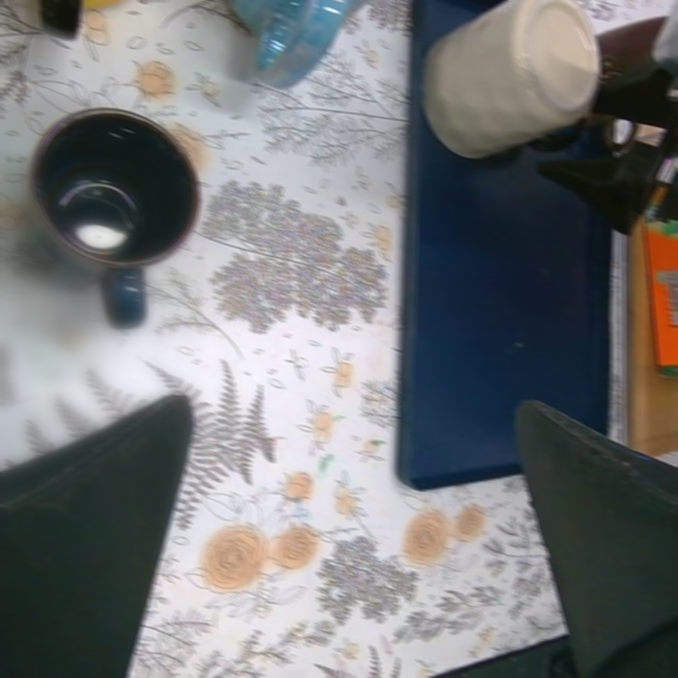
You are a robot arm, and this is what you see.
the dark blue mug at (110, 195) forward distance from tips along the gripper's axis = 15.7 cm
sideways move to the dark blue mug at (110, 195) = 12.6 cm to the left
